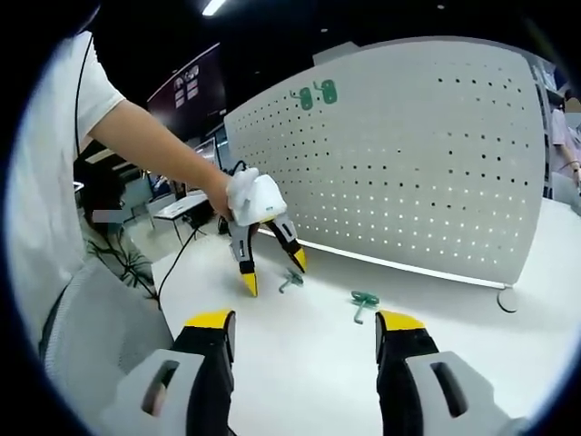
is the pale grey board at (408, 154) further away than 520 mm from cam
Answer in JSON.
=> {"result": false}
Estimate, in the real 3D scene, the distance from the spot at pixel (243, 136) to the pale grey board at (408, 154). Use millimeters. Answer in JSON.
=> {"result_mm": 402}
What is the distance between the camera and the spot at pixel (251, 298) (millimeters)? Answer in JSON.
=> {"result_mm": 312}
Verify: the spot at pixel (259, 143) has smaller depth from the camera than the spot at pixel (369, 353). Answer in JSON.
=> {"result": false}
Could you work out the distance between the spot at pixel (221, 210) and the spot at pixel (251, 298) (millimeters)? Answer in JSON.
=> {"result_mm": 160}
I need to know which of the spot at pixel (243, 136) and the spot at pixel (221, 210) is farther from the camera. Answer in JSON.
=> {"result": "spot at pixel (243, 136)"}
Roughly how far is the spot at pixel (219, 252) from the spot at pixel (369, 353) in the actual scene (millimeters)? Answer in JSON.
=> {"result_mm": 453}
